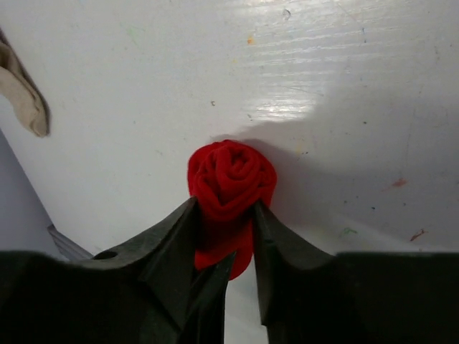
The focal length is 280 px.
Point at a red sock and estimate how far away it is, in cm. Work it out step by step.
Position in the image: (232, 172)
Edges: (202, 268), (242, 143)
Apparent size = √((242 − 202)² + (268 − 143)²) = 131 px
Actual size ≈ 7.2 cm
Distance = focal length × actual size ÷ apparent size = 280 × 7.2 ÷ 131 = 15.4 cm
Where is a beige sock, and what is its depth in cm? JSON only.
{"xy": [21, 93], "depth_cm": 31.2}
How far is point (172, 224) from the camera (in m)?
0.11
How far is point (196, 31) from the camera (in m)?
0.15
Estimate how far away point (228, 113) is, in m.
0.16
